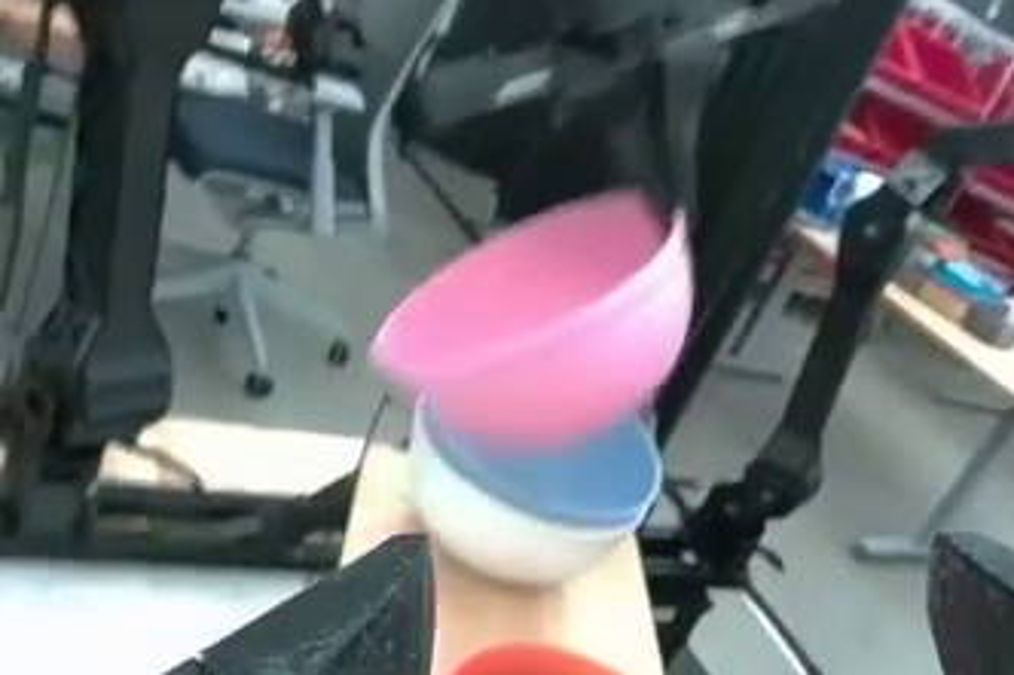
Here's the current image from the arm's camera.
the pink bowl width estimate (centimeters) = 13
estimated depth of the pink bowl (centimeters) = 42
